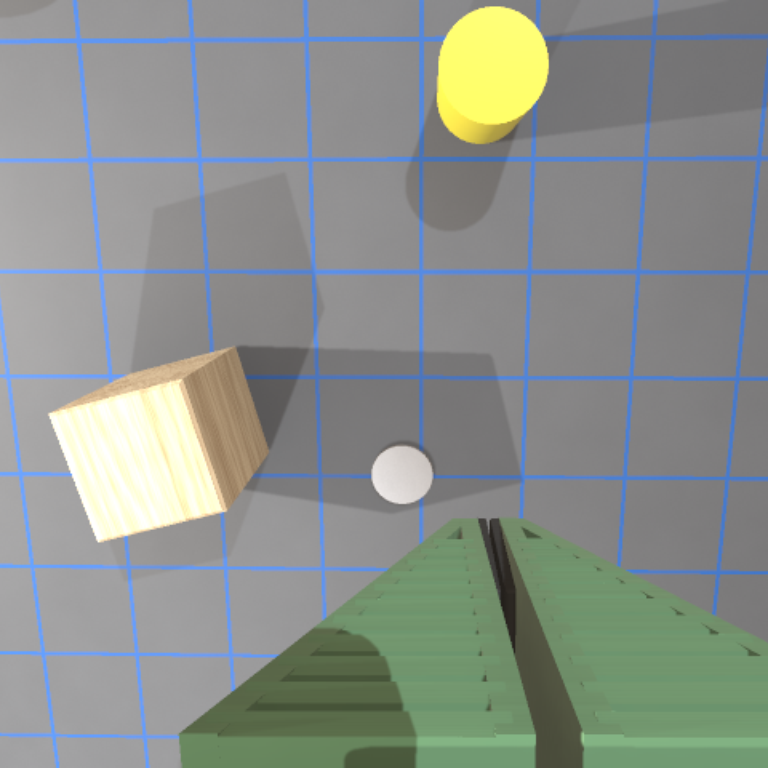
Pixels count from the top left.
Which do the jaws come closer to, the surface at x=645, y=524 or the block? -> block
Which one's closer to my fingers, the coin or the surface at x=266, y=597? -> coin
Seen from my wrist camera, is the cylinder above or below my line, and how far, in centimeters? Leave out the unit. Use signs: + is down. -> -10.4
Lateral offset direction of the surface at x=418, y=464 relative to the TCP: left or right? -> left
